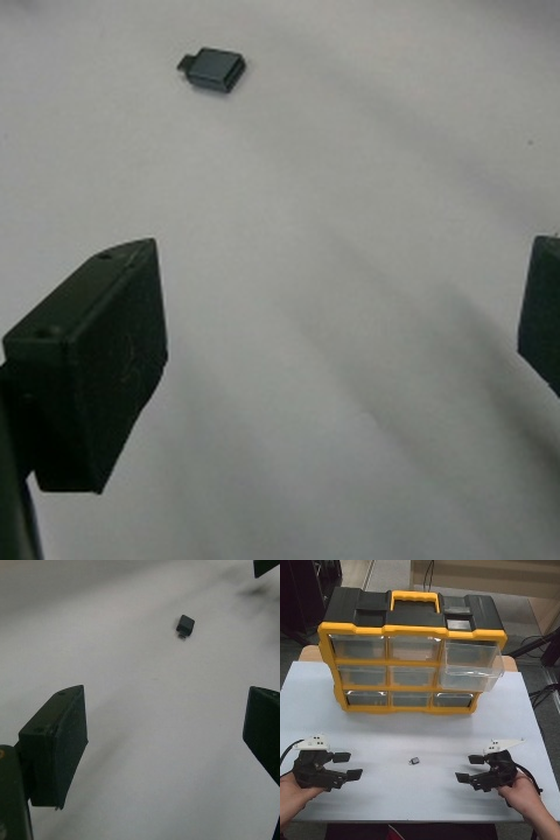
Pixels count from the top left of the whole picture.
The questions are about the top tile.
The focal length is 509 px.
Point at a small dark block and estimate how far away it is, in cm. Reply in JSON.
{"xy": [213, 66], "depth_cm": 18.8}
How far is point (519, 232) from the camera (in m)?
0.14
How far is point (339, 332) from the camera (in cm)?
13.8
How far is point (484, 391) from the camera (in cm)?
12.1
